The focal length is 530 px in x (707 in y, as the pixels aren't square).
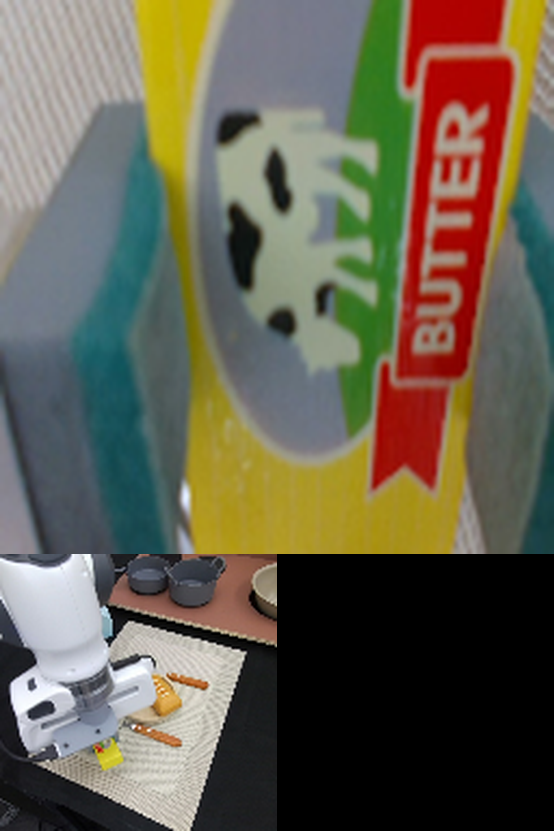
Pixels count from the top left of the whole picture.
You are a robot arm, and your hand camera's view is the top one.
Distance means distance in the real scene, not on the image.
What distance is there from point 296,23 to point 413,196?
0.021m

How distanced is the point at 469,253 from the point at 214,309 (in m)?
0.034

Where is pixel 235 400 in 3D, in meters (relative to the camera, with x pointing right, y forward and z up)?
(-0.006, 0.078, -0.013)

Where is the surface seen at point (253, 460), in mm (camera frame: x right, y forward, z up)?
(-4, 82, -21)

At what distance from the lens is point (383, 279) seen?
69 mm

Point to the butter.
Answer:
[326, 261]

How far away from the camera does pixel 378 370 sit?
0.075m

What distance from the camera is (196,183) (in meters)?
0.066

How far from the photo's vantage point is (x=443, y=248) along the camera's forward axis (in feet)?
0.221

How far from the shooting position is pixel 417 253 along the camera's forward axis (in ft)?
0.222

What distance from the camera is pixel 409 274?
0.226ft

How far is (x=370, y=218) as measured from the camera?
0.217 ft

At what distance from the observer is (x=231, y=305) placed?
0.072 meters
